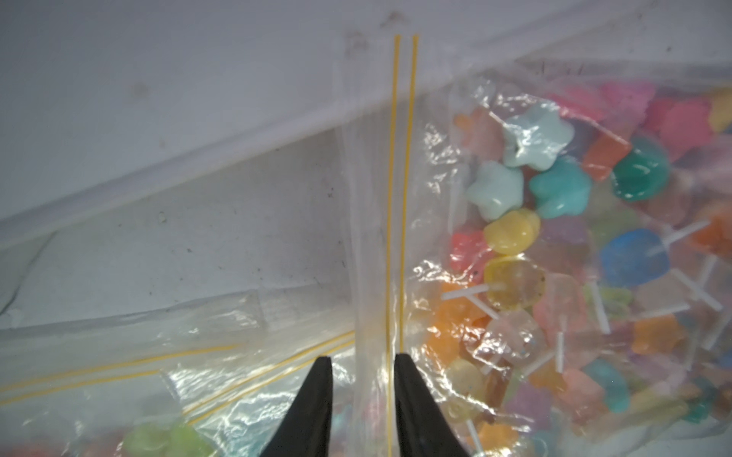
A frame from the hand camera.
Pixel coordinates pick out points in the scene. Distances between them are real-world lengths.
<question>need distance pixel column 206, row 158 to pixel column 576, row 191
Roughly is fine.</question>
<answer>around 6 inches</answer>
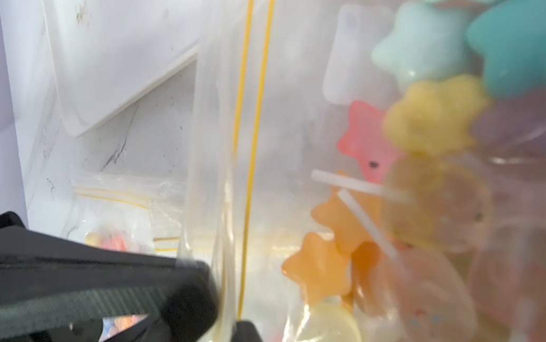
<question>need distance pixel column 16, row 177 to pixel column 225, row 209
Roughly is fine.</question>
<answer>around 21 inches</answer>
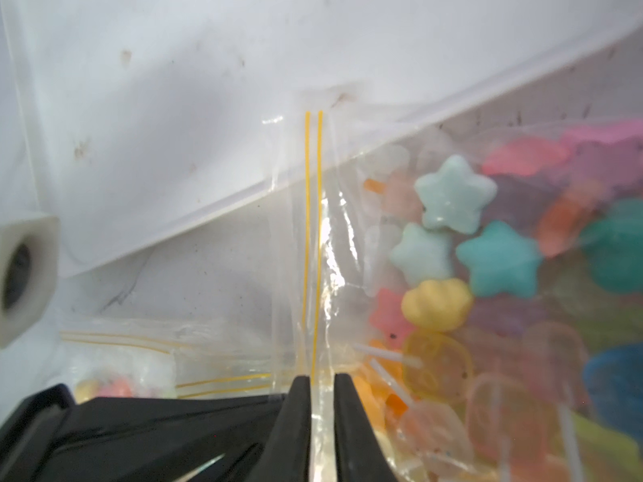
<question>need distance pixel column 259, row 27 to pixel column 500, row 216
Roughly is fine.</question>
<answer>around 5 inches</answer>
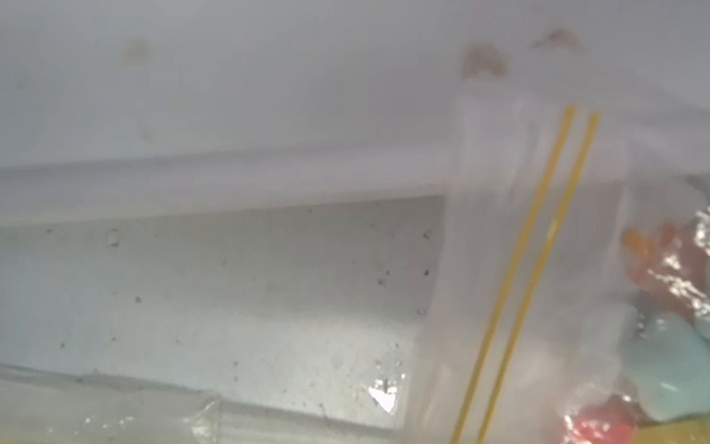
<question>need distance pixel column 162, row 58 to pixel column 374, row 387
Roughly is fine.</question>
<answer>around 4 inches</answer>
